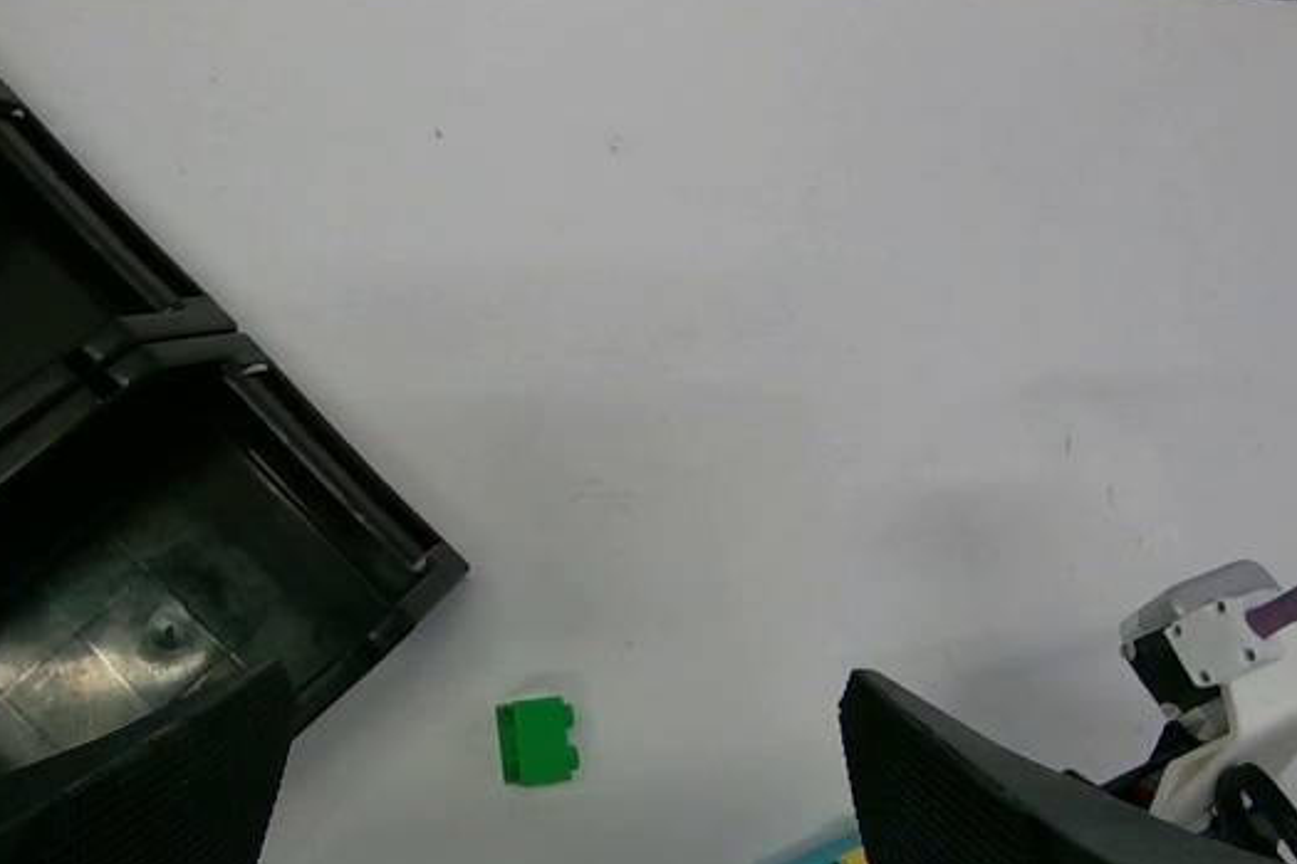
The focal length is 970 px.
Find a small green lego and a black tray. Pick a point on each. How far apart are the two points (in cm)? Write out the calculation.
Small green lego: pixel (535, 743), depth ≈ 35.5 cm
Black tray: pixel (345, 498), depth ≈ 33.8 cm
Offset across the image ≈ 11.0 cm
Depth offset = 35.5 − 33.8 = 1.7 cm
Straight-line distance = √(offset across the image² + depth offset²) = √(11.0² + 1.7²) = 11.1 cm
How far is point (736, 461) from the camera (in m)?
0.44
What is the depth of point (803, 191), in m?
0.47
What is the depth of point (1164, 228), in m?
0.55
